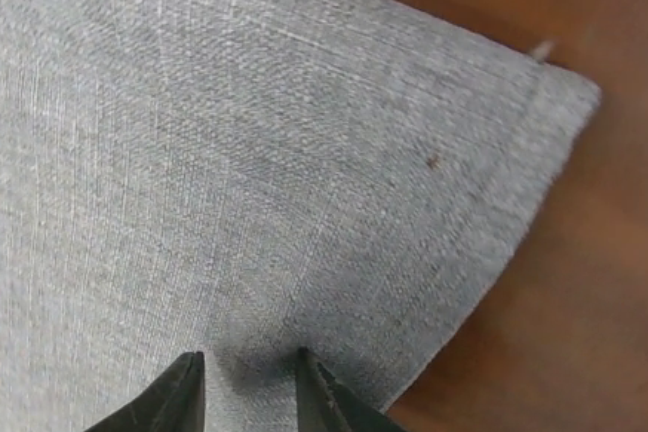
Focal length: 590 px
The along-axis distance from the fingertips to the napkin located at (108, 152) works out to 3.9 centimeters.
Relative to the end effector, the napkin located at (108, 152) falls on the left.
